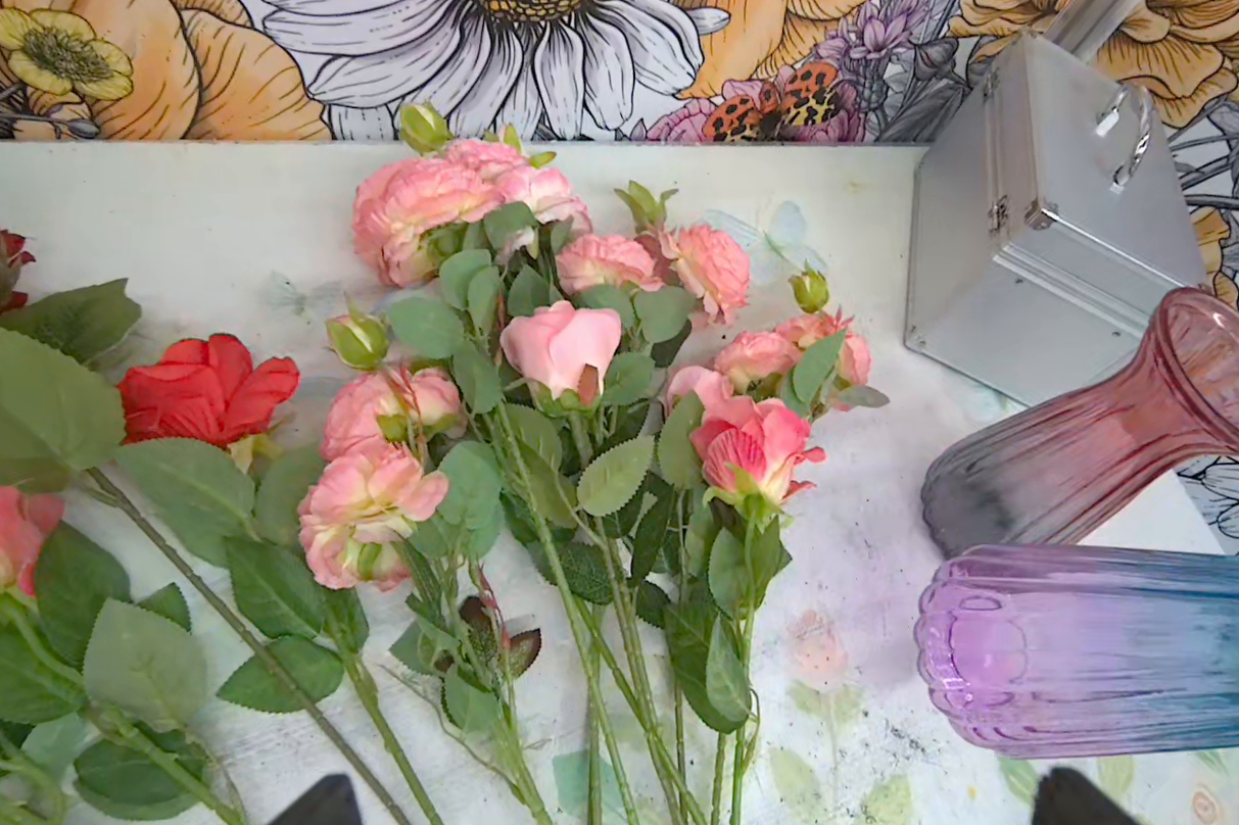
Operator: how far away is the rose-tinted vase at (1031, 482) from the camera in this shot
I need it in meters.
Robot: Somewhere near 0.454 meters.
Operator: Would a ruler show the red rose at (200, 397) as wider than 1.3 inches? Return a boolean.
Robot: True
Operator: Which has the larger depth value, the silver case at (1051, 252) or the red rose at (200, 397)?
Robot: Probably the silver case.
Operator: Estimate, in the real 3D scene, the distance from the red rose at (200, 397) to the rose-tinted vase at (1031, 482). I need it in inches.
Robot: Around 18.8 inches.
